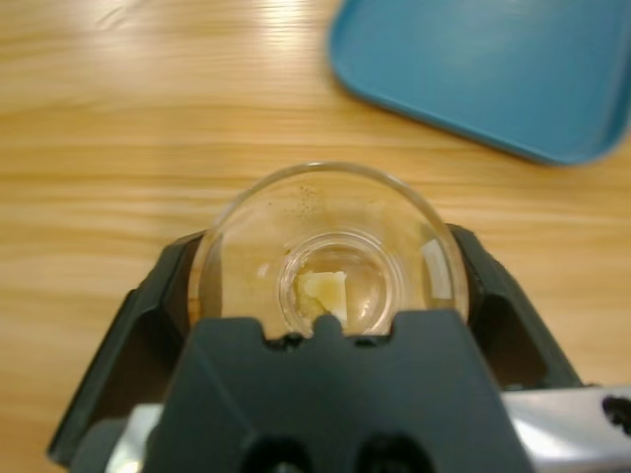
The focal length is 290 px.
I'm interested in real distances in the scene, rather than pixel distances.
Prompt: need distance the spot at (x=549, y=118) to the spot at (x=70, y=55)
Response: 30.3 cm

Prompt: need distance the spot at (x=606, y=416) to the spot at (x=203, y=212)
Response: 17.7 cm

Prompt: need distance the spot at (x=571, y=400) to the spot at (x=63, y=139)
Response: 26.5 cm

Prompt: Need the closer of the spot at (x=63, y=139) and the spot at (x=613, y=214) to the camera.
Response: The spot at (x=613, y=214)

Prompt: What distance is the spot at (x=571, y=400) from the camera at?
Response: 4.7 cm

Prompt: Which is farther out, the spot at (x=549, y=118) or the spot at (x=606, y=416)?
Response: The spot at (x=549, y=118)

Prompt: The spot at (x=203, y=212) is how far from the camera?
Response: 17.0 cm

